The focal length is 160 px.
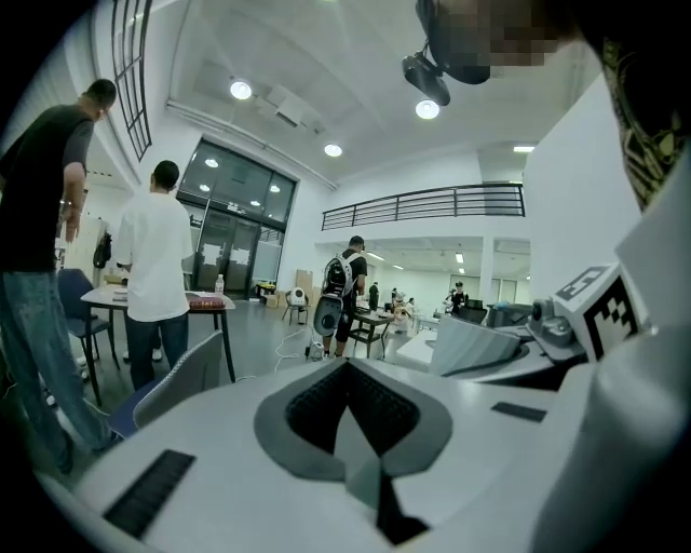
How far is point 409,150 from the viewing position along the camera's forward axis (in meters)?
3.886

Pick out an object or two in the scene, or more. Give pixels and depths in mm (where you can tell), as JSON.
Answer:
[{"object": "black balcony railing", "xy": [432, 201], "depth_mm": 3582}, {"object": "white T-shirt", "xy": [154, 259]}, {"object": "black T-shirt", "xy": [42, 205]}, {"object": "backpack", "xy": [349, 284], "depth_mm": 1858}]

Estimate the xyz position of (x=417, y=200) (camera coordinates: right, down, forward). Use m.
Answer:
(1.858, -2.011, 3.850)

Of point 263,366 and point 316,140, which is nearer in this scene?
point 263,366

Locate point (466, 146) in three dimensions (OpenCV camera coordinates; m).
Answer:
(3.045, -3.306, 2.881)

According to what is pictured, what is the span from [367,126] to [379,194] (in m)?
2.037

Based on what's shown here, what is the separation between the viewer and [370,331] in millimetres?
1937

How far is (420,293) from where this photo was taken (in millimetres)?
6351

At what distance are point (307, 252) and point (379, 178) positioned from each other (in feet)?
12.038

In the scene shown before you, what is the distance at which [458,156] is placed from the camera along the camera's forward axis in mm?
3202

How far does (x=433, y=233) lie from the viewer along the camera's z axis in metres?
3.376

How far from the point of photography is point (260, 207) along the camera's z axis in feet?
15.664

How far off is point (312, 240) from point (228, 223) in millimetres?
3029

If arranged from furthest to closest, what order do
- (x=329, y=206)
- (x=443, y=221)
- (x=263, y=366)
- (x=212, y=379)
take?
(x=329, y=206)
(x=443, y=221)
(x=263, y=366)
(x=212, y=379)

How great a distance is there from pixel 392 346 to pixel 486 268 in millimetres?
2401

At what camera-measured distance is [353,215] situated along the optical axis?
526.0 centimetres

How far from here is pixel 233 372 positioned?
1.058 metres

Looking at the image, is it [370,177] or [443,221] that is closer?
[443,221]
